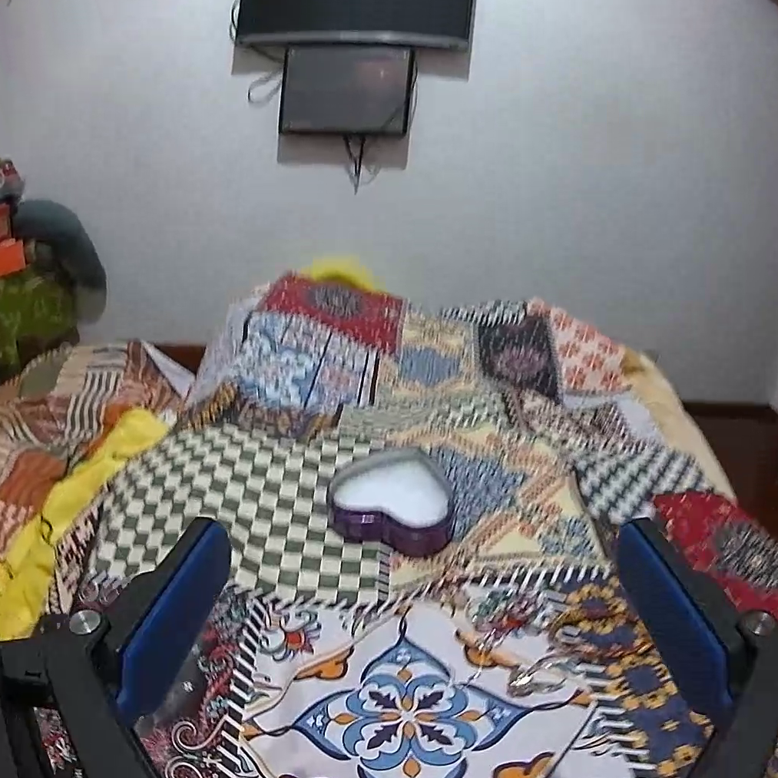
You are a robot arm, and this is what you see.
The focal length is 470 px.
The purple heart-shaped box near column 394, row 496 vs the TV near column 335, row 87: which is smaller in real life?
Answer: the purple heart-shaped box
Imagine sliding the purple heart-shaped box near column 394, row 496 to where the TV near column 335, row 87 is: how far left/right, up/down and forward/back does it go, by the camera's axes?
Answer: left 24.5 centimeters, up 100.2 centimeters, forward 83.7 centimeters
